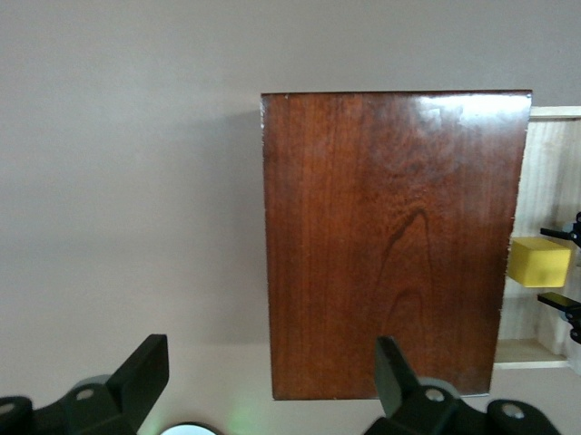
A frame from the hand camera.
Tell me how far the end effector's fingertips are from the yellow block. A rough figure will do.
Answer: Around 39 centimeters to the yellow block.
